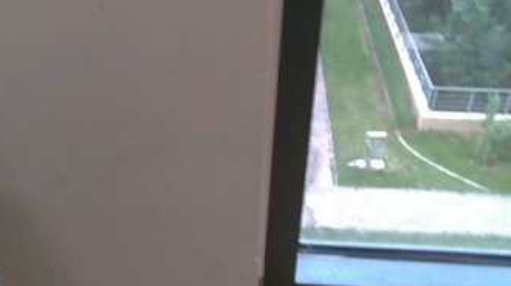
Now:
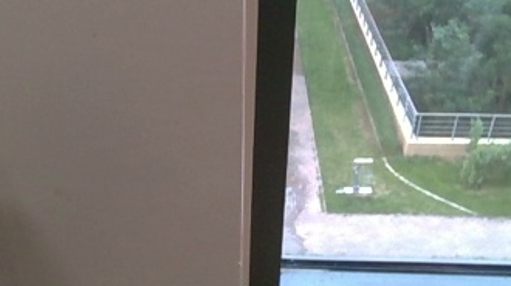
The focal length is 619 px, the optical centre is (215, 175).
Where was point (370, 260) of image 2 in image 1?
[388, 246]
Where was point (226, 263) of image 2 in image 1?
[241, 258]
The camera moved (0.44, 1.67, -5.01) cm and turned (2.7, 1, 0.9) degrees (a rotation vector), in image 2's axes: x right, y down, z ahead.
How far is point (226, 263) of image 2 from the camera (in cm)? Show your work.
In image 1: (241, 258)
Lens distortion: small
Corrected for the turn = (241, 258) rotated by (-2.7, -1, -0.9) degrees = (232, 288)
Disparity in y = 288 − 263 = 25 px
Pixels from centre = 288 − 175 = 113 px
Depth = (focal length × move down − pixels from centre × move ahead) / disparity = (619 × 1.67 − 113 × (-5.01)) / 25 = (1033.73 − (-566.13)) / 25 = 1599.86 / 25 = 64.0 cm
